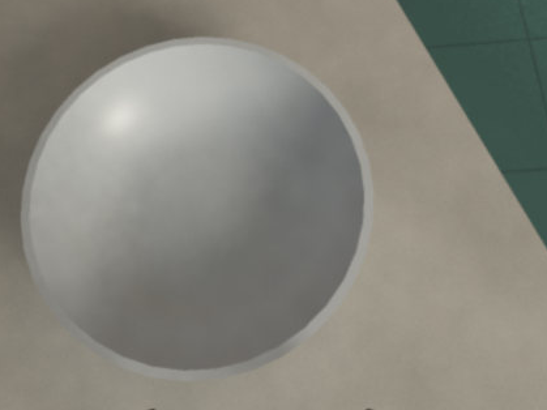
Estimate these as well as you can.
Tell me if the bowl at (197, 209) is beyond 50cm from the camera. No
Depth estimate for the point at (16, 368), please. A rough figure will do. 18cm
what depth is the point at (534, 141) at
A rough figure will do. 21cm
Say the depth of the point at (461, 361). A rough figure will do. 19cm
